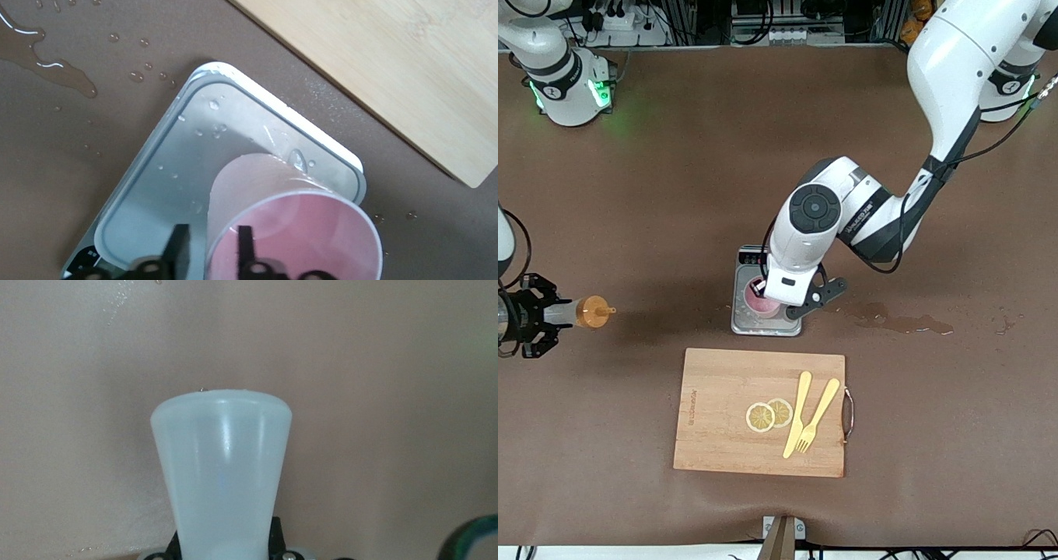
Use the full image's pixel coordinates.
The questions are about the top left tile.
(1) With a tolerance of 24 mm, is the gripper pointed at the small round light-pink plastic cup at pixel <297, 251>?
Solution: no
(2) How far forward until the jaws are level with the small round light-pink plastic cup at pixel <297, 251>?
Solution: 2.9 cm
